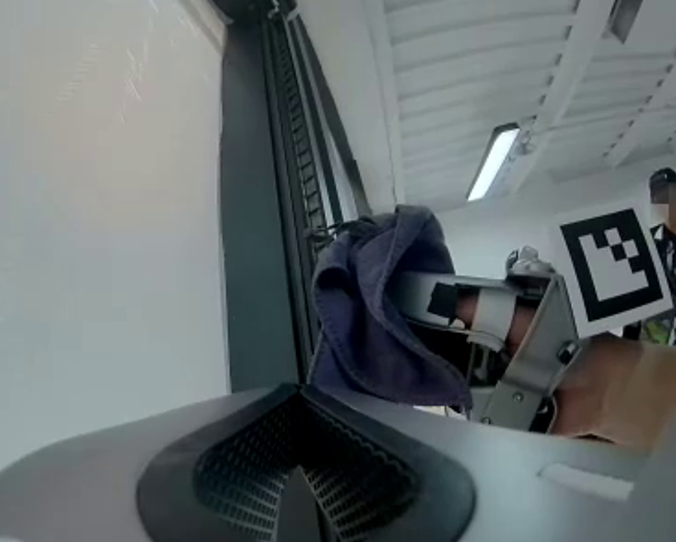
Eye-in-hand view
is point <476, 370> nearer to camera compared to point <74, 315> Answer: no
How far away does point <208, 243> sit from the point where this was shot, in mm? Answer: I'd say 193 millimetres.
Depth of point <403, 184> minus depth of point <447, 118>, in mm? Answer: About 852 millimetres further away.
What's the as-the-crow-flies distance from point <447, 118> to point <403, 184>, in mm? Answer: I'd say 931 millimetres.
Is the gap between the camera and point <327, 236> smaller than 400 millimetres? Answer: yes
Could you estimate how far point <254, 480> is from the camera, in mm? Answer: Its depth is about 76 millimetres.
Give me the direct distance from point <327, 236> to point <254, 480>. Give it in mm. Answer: 162 millimetres or so.
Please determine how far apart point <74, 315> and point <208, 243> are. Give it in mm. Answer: Roughly 117 millimetres in a straight line.
